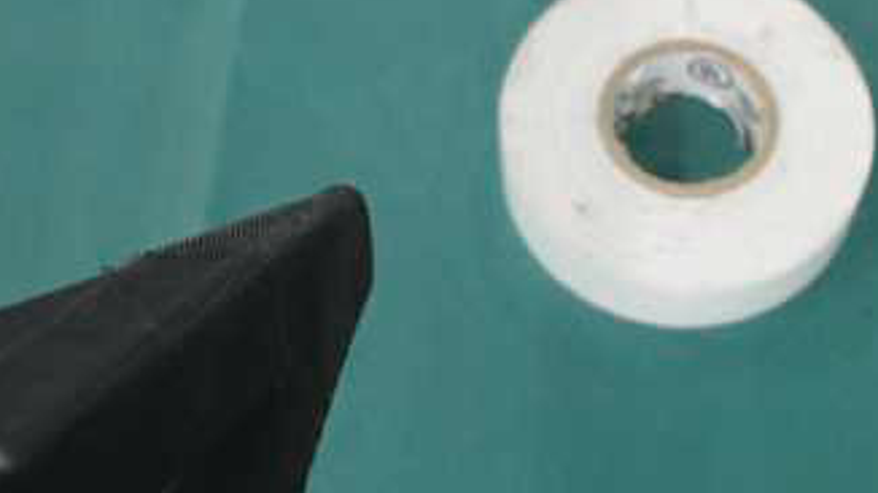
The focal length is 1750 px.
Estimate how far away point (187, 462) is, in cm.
11.4
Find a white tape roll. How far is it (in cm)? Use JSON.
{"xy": [715, 251], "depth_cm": 33.3}
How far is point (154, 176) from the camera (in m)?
0.348
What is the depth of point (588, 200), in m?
0.336
